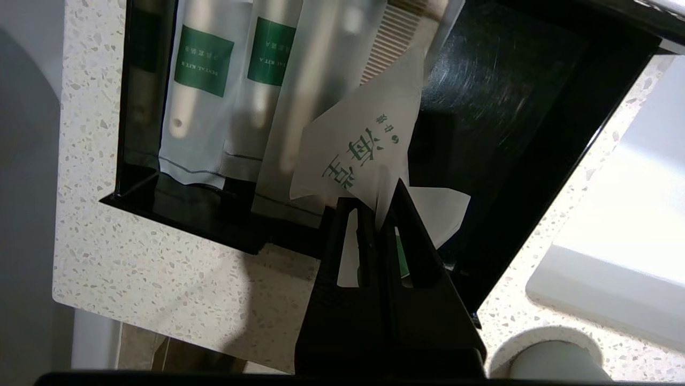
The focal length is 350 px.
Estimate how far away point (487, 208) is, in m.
0.206
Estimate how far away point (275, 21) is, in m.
0.162
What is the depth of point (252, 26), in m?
0.164
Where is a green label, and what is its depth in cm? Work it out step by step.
Pixel: (203, 59)
Endpoints: (197, 88), (208, 34)
Span in pixels = √((208 − 197)² + (88 − 34)²) = 55 px
Actual span ≈ 2.7 cm
Distance = focal length × actual span ÷ span in pixels = 350 × 2.7 ÷ 55 = 17.2 cm
